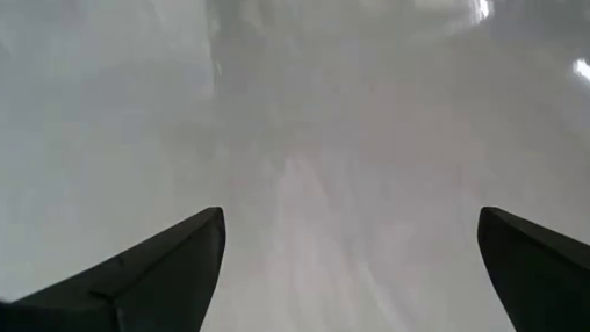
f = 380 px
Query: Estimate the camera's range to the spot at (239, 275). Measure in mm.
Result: 193 mm
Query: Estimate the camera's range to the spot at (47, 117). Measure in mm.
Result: 252 mm
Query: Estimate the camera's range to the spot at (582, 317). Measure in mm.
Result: 69 mm
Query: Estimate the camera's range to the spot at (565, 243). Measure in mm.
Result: 77 mm
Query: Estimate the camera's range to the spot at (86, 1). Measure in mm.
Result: 331 mm
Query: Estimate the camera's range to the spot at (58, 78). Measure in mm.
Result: 274 mm
